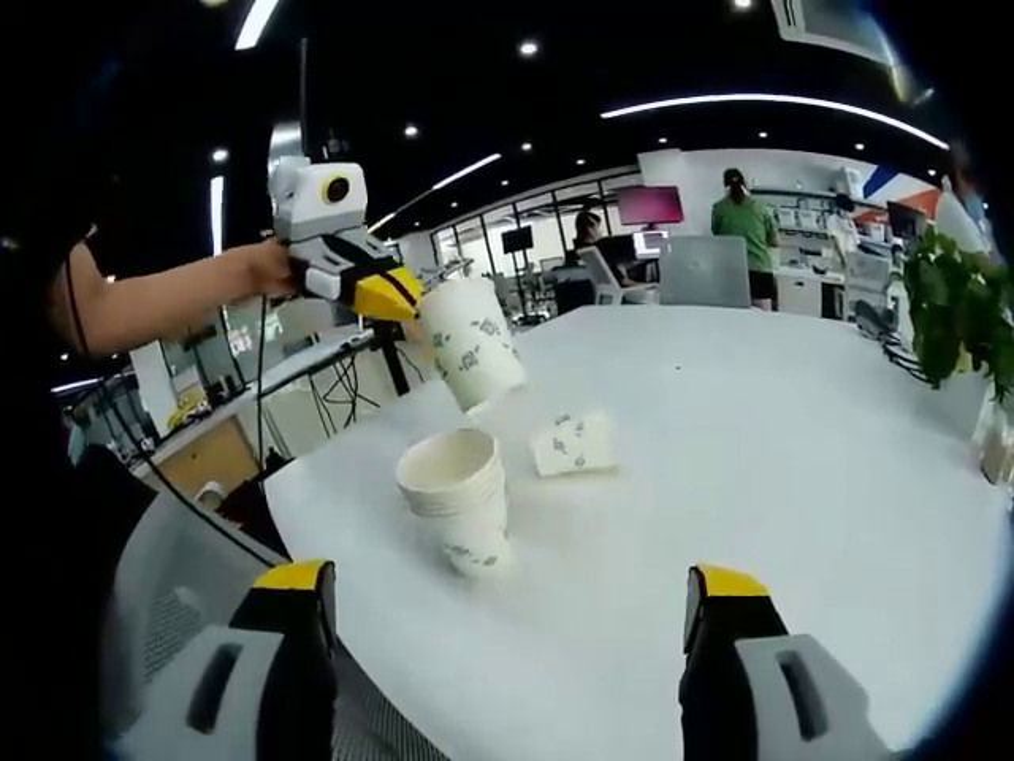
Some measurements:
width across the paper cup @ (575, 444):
3 in.
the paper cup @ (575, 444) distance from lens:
14 in.
